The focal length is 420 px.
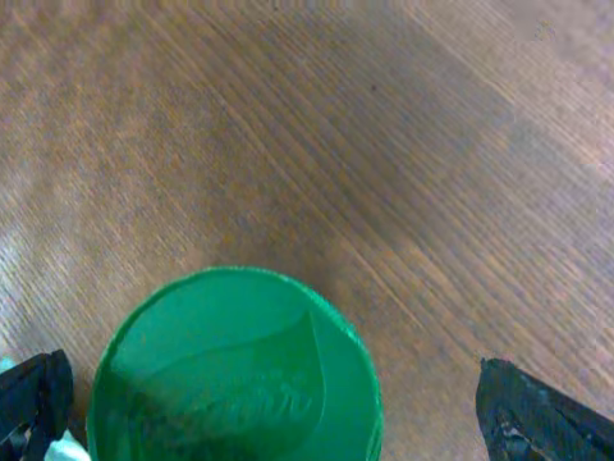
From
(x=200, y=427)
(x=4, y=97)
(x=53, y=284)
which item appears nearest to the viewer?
(x=200, y=427)

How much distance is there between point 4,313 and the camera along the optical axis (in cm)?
17.3

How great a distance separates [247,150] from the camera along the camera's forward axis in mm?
196

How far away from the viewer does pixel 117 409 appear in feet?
0.29

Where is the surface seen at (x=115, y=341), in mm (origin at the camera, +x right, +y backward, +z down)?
(-45, -93, 26)

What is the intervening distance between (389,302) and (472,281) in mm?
37

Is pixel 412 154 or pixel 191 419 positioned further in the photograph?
pixel 412 154

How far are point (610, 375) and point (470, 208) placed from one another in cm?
8.5

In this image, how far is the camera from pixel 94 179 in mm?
190

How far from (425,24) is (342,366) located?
0.628 feet

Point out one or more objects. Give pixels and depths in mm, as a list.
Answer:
- jar [237, 365]: 91 mm

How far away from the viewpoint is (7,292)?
17.5 centimetres

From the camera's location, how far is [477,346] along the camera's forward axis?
0.18m

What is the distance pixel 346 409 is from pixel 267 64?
0.567 ft

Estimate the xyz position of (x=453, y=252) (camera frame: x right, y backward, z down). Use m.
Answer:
(0.063, -0.188, 0.010)

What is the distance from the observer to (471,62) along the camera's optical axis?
212 mm

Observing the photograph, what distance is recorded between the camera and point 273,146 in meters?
0.20
